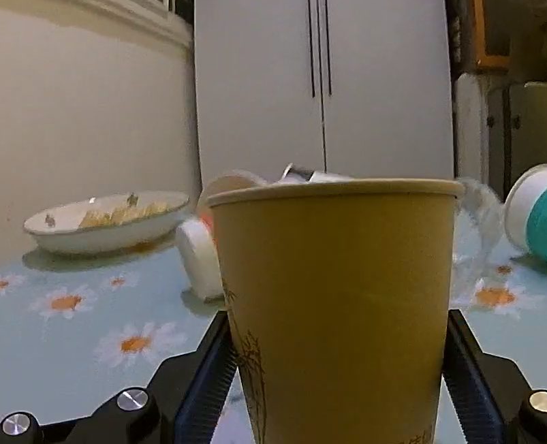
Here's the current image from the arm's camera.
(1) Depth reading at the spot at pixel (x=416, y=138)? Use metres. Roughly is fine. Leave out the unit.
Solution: 1.5
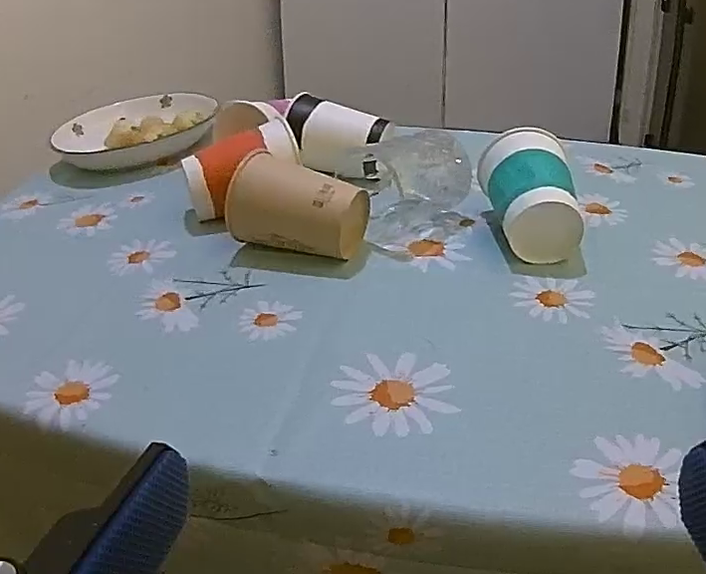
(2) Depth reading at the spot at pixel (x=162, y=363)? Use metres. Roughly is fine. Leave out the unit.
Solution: 0.4
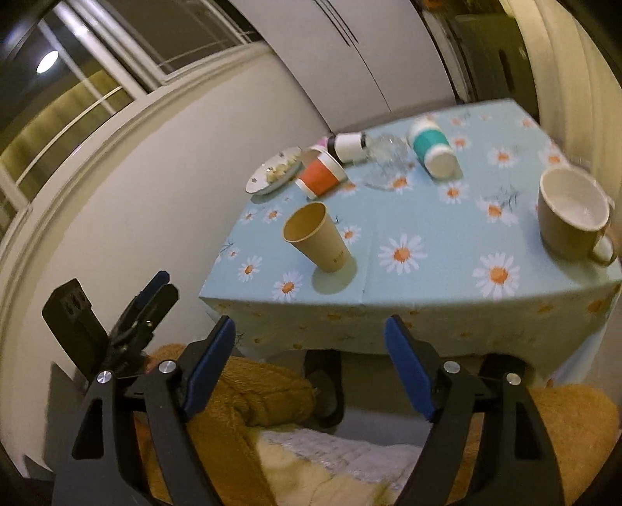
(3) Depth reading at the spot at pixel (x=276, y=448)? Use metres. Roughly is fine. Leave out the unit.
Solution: 0.3
